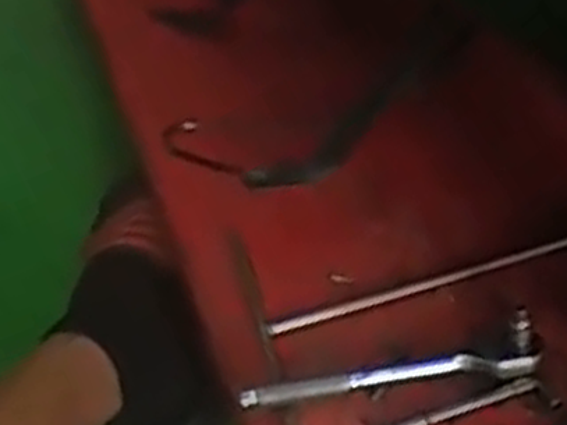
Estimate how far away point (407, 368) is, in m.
0.68
